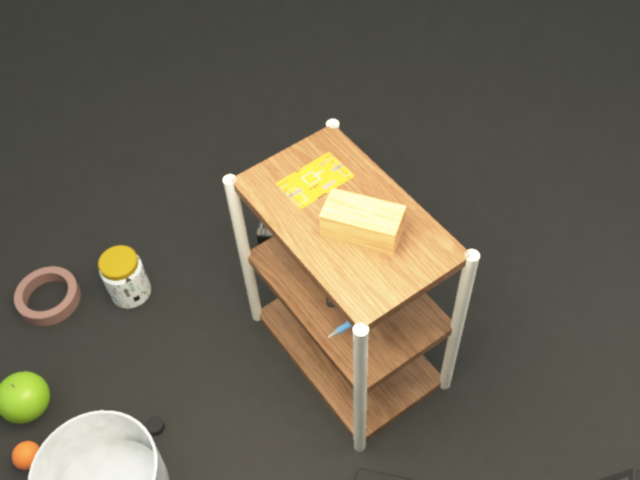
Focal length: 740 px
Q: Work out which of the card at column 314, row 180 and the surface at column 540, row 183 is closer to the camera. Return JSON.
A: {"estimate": "card at column 314, row 180"}
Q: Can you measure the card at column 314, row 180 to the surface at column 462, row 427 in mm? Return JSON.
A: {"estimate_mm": 442}
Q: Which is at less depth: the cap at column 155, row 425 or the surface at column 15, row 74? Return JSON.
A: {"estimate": "cap at column 155, row 425"}
